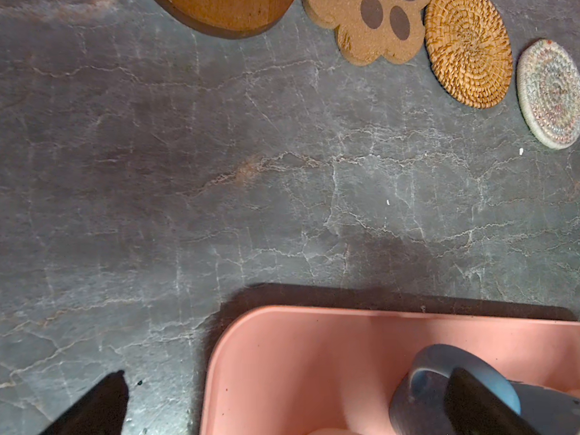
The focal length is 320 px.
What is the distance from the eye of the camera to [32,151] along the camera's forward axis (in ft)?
0.498

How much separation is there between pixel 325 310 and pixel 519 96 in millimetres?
280

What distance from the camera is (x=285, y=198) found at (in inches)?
8.06

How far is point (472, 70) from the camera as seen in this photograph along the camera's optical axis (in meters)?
0.277

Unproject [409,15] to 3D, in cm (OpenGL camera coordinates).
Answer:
(9.4, 14.8, -24.9)

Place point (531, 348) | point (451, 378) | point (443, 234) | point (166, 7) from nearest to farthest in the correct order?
point (451, 378)
point (166, 7)
point (443, 234)
point (531, 348)

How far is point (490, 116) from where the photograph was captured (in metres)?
0.293

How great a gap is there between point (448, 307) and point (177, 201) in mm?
216

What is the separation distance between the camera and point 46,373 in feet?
0.496

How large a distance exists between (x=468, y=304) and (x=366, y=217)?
0.119 metres

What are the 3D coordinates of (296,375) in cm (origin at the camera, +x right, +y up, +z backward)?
(0.4, -8.8, -19.9)

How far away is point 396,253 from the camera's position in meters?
0.240

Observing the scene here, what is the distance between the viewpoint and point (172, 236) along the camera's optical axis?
176 millimetres

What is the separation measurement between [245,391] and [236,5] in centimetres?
20.7

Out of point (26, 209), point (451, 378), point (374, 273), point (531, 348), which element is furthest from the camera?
point (531, 348)

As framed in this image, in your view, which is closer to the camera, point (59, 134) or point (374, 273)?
point (59, 134)

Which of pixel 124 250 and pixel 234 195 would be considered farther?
pixel 234 195

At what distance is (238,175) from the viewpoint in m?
0.193

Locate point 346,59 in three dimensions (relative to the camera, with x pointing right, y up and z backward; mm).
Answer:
(40, 106, -229)

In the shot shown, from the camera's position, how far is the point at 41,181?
0.153 metres

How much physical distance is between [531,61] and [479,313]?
23.3 centimetres

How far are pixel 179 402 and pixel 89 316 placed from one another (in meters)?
0.062

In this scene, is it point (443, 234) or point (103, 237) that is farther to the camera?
point (443, 234)
